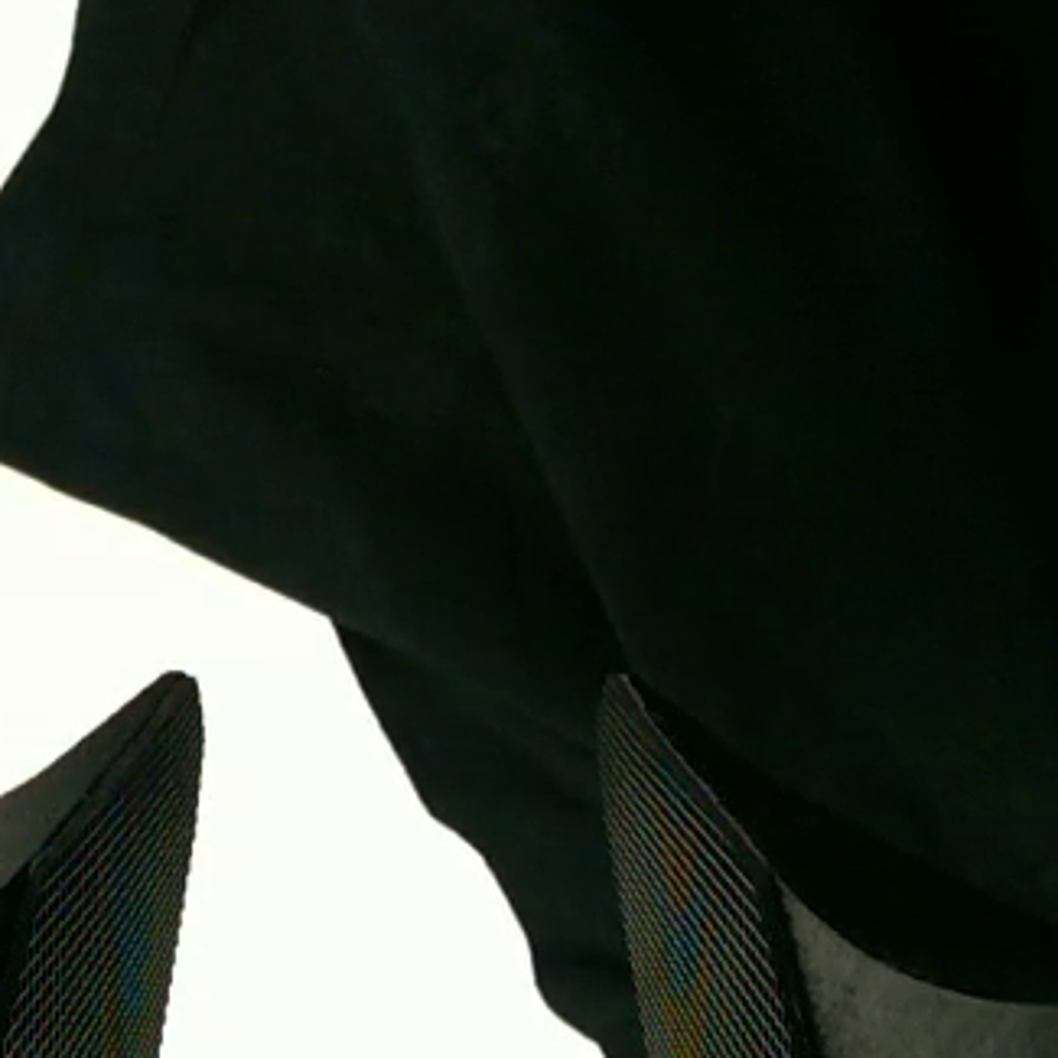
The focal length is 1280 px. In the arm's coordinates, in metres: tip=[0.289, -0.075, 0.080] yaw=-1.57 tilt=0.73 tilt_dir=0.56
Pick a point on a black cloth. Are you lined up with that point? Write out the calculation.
Black cloth: at (821, 255)
Where the gripper would land, going straight down: (564, 581)
Gap right in the image ≈ 0.035 m
Gap up in the image ≈ 0.052 m
Image right, in the arm's axes = (cos(yaw), sin(yaw)) = (cos(-1.57), sin(-1.57)) = (0.001, -1.000)
Image up, in the arm's axes = (-sin(yaw), cos(yaw)) = (1.000, 0.001)
Move = gap right × image right + gap up × image up = 0.035 × (0.001, -1.000) + 0.052 × (1.000, 0.001) = (0.052, -0.035) m
New position = tip + move = (0.289, -0.075) + (0.052, -0.035) = (0.341, -0.110) m
Distance to move = √(0.052² + (-0.035)²) = 0.063 m
Lined up (within 0.02 m)? 0.063 ≥ 0.02, so no
